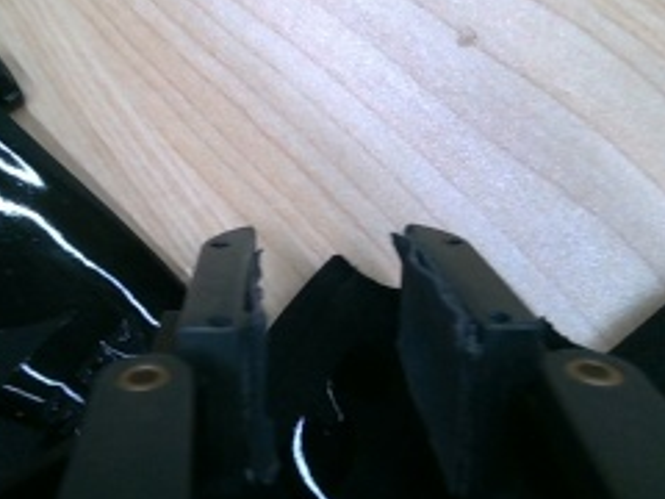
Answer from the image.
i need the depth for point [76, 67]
Around 122 millimetres.

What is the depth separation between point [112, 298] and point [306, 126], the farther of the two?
Approximately 22 millimetres.

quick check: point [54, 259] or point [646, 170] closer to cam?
Going with point [54, 259].

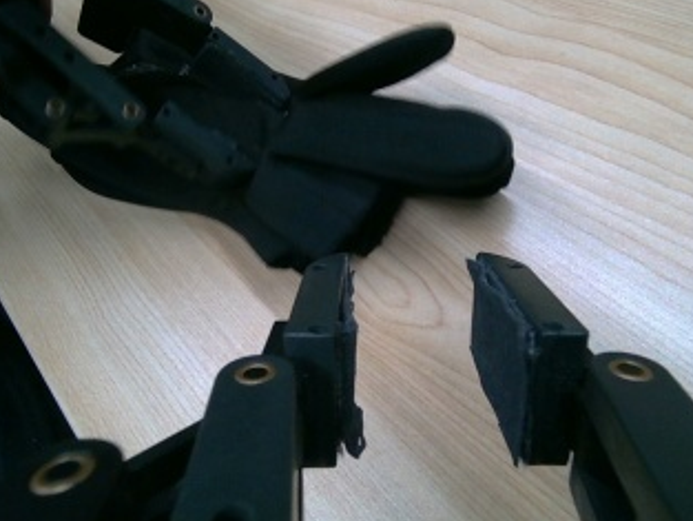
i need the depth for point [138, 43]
Around 189 millimetres.

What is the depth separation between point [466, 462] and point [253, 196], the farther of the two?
Approximately 47 millimetres.

